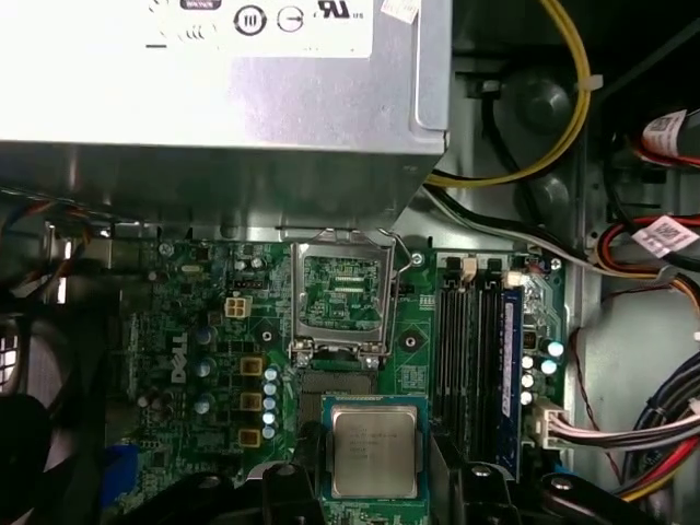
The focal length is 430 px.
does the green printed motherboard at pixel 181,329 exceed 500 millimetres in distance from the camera no
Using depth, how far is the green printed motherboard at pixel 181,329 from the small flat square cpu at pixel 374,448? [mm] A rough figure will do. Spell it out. one hundred twenty-nine millimetres
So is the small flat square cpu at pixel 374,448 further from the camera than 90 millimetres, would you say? yes
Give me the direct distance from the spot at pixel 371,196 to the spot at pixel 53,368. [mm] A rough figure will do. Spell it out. one hundred thirty-four millimetres
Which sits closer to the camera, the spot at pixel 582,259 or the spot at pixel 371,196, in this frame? the spot at pixel 371,196
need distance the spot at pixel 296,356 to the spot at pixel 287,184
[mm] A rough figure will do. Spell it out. one hundred twenty-five millimetres
